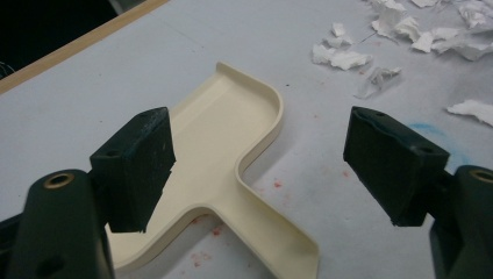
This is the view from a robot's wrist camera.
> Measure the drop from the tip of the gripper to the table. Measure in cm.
7.7 cm
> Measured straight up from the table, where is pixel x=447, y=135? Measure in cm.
0.0 cm
